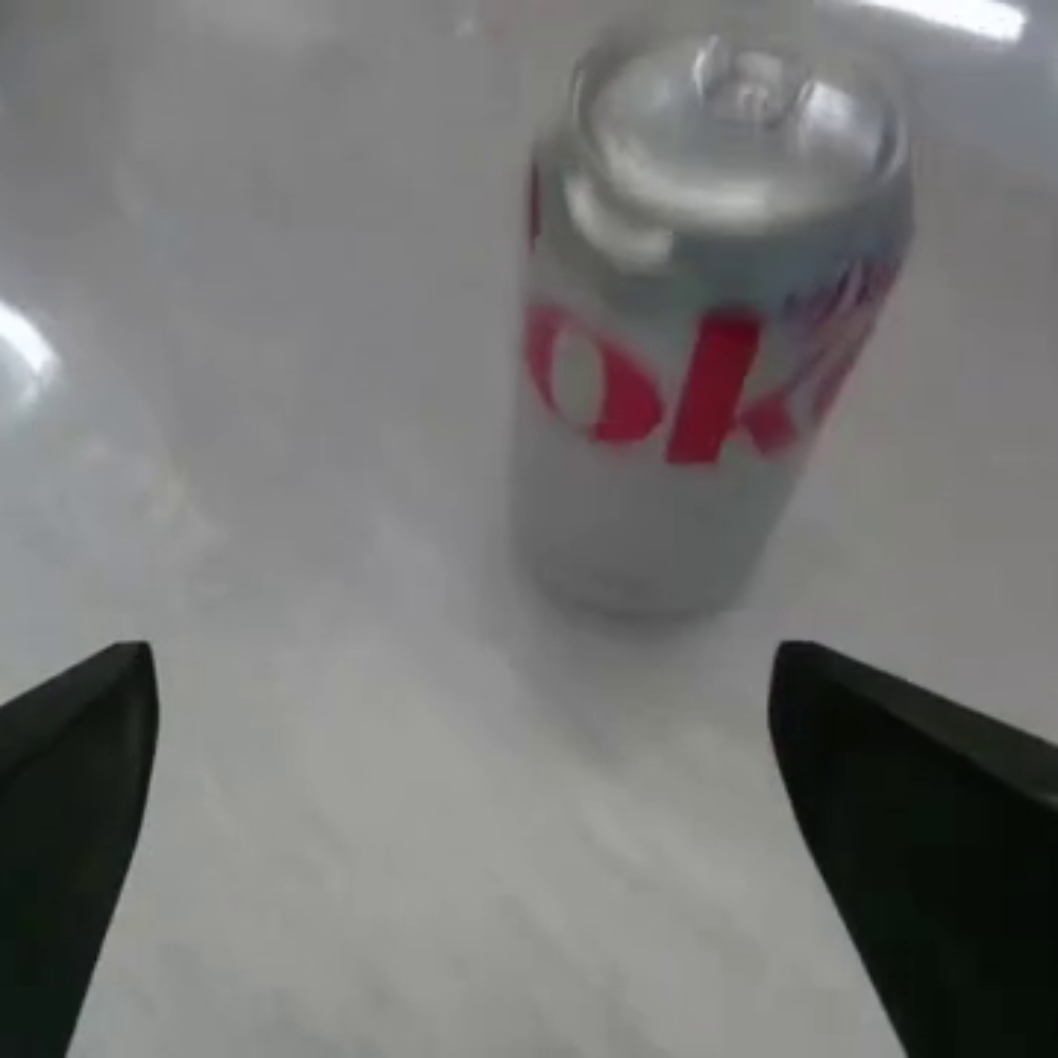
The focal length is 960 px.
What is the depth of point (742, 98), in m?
0.156
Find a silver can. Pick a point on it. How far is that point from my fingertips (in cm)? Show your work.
Where the fingertips would meet: pixel (485, 694), depth ≈ 10.9 cm
Silver can: pixel (700, 324), depth ≈ 15.6 cm
Forward = object depth - fingertip depth = 15.6 - 10.9 = 4.7 cm
Right of the fingertips ≈ 4.0 cm
Down from the fingertips ≈ -5.3 cm
Total distance = √(forward² + right² + down²) = √(4.7² + 4.0² + (-5.3)²) = 8.1 cm
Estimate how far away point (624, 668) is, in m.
0.242
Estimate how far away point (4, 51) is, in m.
0.434
